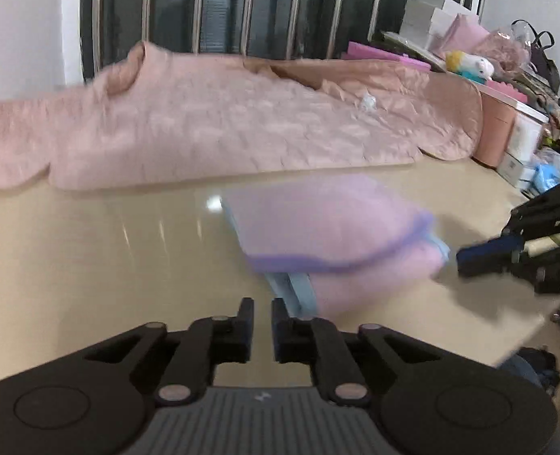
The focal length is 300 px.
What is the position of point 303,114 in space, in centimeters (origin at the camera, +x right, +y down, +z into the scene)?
(4.1, -19.0, 48.7)

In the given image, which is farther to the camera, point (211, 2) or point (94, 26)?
point (211, 2)

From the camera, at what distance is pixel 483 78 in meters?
0.480

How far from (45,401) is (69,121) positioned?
48.4 cm

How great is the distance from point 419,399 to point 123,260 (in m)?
0.212

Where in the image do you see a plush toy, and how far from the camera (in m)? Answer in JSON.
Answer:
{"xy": [466, 64], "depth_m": 0.495}

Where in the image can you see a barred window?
[264, 4]

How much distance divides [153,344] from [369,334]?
0.063 metres

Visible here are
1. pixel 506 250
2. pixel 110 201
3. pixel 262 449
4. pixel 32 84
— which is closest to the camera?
pixel 262 449

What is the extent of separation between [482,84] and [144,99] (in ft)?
2.231

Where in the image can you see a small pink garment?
(329, 230)

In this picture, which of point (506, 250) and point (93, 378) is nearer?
point (93, 378)

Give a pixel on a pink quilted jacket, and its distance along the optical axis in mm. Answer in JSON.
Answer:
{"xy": [224, 129], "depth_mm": 394}

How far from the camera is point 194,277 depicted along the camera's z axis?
0.204m

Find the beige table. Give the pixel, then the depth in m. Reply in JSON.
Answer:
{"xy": [103, 262], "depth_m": 0.199}

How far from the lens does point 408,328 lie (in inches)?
7.58

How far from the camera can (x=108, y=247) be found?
0.212 metres

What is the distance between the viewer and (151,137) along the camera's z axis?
34.7cm

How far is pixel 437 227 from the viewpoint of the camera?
11.69 inches

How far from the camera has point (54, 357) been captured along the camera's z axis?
134 millimetres

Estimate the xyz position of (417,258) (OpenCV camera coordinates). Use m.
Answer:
(0.103, 0.023, 0.210)

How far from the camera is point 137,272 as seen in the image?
198 mm

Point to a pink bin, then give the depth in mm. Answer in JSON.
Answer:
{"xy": [495, 129], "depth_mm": 444}
